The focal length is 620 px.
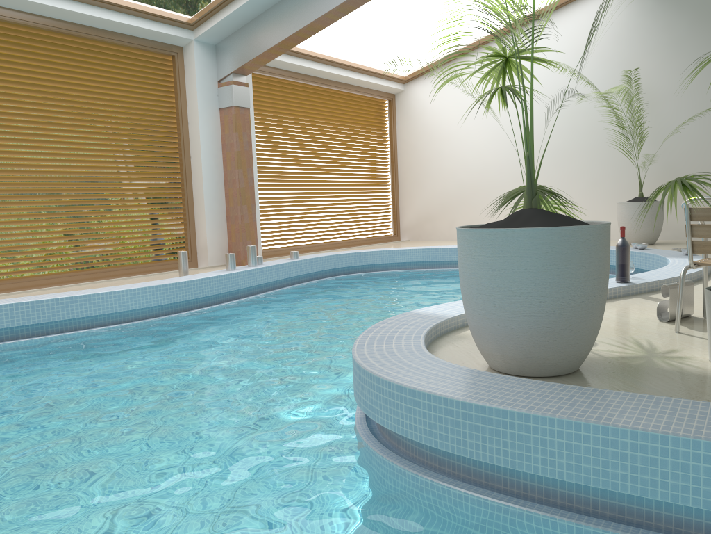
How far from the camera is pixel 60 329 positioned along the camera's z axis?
5.53m

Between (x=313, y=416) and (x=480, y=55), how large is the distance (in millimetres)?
9975

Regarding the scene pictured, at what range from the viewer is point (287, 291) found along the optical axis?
766 cm

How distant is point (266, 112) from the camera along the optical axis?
10.1 metres

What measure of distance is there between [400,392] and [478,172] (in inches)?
390

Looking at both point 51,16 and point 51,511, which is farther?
point 51,16

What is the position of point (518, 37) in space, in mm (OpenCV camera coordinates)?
(675, -949, 2554)

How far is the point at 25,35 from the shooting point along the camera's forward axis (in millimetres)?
6941

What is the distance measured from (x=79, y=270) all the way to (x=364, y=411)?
5922 mm

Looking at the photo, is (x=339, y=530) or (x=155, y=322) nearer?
(x=339, y=530)

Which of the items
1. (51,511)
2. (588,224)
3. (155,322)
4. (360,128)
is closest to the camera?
(51,511)

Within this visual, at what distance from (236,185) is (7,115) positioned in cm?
286

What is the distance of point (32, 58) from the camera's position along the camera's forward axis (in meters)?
6.97

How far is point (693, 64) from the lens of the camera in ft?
31.1

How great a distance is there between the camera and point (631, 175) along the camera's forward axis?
33.3 ft

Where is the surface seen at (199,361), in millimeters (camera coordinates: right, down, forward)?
(-1078, 651, 4259)

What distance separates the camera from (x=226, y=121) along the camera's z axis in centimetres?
855

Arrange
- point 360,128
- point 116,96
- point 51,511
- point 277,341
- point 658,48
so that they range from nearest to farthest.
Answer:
point 51,511
point 277,341
point 116,96
point 658,48
point 360,128

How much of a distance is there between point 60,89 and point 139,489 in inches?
250

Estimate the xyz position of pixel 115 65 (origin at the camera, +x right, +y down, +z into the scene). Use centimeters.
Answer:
(-307, -258, 787)

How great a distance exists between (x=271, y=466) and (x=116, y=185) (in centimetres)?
637

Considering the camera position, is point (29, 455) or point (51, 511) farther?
point (29, 455)

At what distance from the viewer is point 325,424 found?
2909 mm
